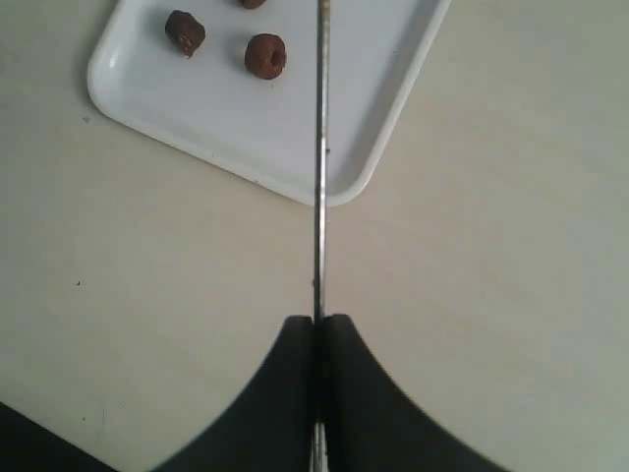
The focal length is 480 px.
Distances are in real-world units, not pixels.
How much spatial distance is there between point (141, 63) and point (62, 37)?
2.36 inches

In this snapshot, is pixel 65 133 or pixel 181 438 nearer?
pixel 181 438

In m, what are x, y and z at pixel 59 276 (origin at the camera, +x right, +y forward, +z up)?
(-0.161, 0.310, -0.038)

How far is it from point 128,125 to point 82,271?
0.097 m

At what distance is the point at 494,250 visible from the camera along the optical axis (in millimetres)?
284

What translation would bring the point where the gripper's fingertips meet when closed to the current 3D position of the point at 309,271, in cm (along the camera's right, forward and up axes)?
(-0.4, 17.4, 0.0)

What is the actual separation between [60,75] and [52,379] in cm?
19.6

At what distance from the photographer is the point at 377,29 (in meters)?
0.303

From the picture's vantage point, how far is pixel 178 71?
1.028ft

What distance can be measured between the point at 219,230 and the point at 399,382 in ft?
0.461

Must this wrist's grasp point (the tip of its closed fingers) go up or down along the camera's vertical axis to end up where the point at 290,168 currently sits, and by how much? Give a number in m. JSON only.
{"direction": "up", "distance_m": 0.063}

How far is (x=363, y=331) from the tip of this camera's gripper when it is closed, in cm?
17.3

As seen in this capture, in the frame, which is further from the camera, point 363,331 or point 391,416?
point 363,331

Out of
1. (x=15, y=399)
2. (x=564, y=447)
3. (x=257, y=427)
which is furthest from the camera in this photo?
(x=15, y=399)

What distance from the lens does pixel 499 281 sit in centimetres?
28.2

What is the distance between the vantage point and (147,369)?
0.979 ft

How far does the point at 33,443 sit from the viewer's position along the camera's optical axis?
0.990 ft

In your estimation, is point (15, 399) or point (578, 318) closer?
point (578, 318)

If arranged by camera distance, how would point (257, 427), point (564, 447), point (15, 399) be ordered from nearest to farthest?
point (257, 427), point (564, 447), point (15, 399)

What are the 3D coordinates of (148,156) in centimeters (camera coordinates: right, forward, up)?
(-10.5, 31.1, 3.8)

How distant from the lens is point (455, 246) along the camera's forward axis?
28.7 centimetres

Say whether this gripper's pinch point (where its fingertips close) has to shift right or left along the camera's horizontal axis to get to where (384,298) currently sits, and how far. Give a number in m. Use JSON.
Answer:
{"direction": "right", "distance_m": 0.041}

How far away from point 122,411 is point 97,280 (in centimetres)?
8.1

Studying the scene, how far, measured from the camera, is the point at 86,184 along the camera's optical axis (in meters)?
0.314

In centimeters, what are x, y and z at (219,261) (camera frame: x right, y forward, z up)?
(-5.8, 30.0, -2.8)

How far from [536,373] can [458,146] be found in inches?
5.40

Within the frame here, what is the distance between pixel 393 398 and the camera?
0.263 ft
